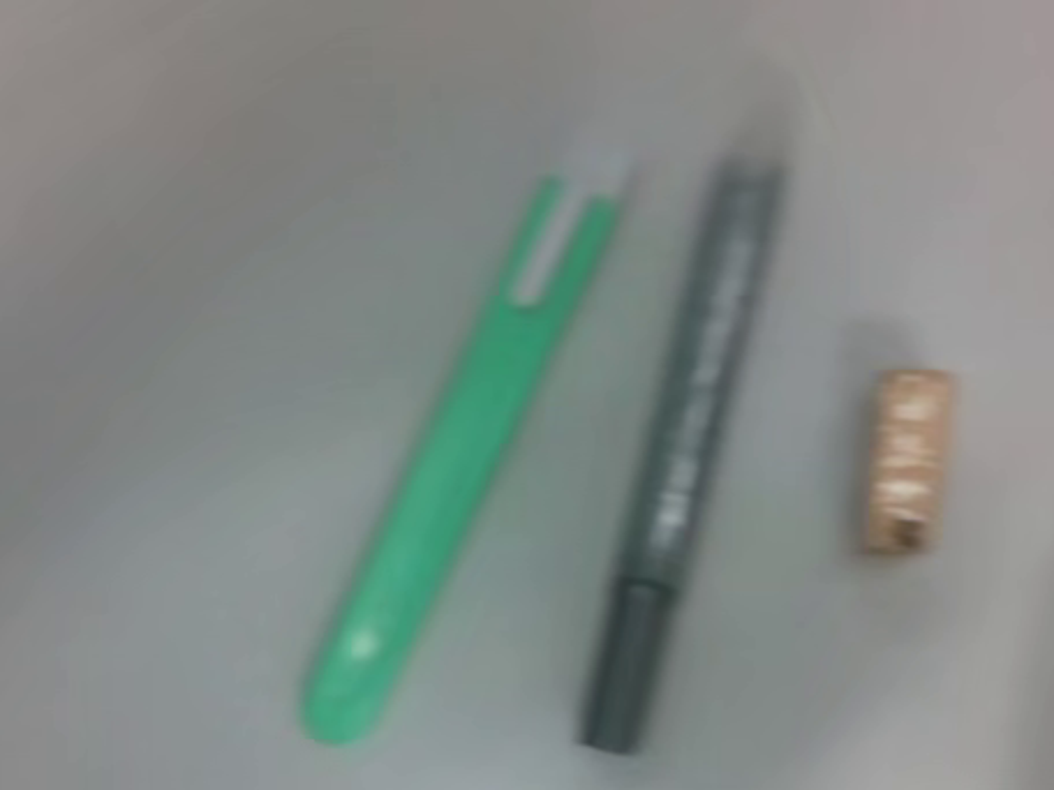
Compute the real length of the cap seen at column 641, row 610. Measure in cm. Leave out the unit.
3.3
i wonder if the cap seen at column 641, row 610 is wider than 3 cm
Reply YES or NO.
NO
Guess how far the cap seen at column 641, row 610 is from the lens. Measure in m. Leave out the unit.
0.263
